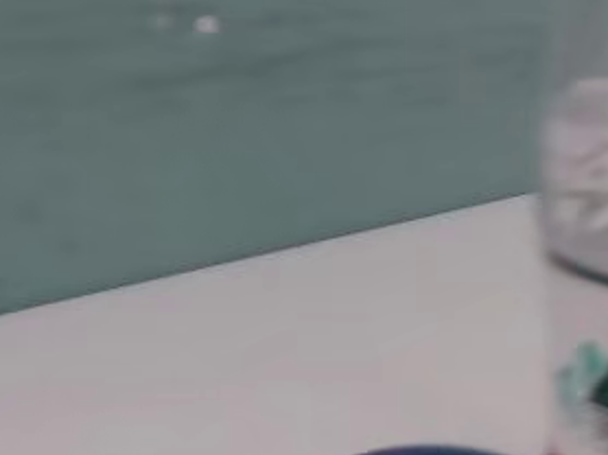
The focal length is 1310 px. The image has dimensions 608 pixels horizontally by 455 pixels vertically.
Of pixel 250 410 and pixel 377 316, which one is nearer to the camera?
pixel 250 410

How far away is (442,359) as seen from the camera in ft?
1.80

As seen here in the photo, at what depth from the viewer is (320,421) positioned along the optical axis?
1.624ft

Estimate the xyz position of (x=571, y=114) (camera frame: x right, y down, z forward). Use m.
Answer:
(0.044, -0.019, 0.224)

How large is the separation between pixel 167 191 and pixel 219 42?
0.262 ft

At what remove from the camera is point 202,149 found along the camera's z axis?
672mm

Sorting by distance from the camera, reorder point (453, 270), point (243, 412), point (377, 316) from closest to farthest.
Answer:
point (243, 412) → point (377, 316) → point (453, 270)

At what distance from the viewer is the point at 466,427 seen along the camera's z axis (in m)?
0.49

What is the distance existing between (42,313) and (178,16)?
16.2 cm

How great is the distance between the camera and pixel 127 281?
2.186 ft

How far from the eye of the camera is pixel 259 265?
2.249 ft

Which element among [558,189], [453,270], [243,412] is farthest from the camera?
[453,270]

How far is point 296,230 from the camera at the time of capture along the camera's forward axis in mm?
715

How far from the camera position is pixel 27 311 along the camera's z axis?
634mm

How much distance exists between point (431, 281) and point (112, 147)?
6.68 inches

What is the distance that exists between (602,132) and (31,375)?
15.03 inches

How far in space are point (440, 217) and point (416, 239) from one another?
46 mm

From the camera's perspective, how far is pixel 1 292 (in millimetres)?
629

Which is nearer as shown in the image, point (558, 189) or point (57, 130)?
point (558, 189)

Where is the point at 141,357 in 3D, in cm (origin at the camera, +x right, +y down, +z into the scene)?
(-7.1, 5.7, 56.8)

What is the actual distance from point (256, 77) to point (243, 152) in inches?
1.54

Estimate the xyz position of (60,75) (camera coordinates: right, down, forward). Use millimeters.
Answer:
(-117, -73, 622)

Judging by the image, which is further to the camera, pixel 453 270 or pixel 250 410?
pixel 453 270
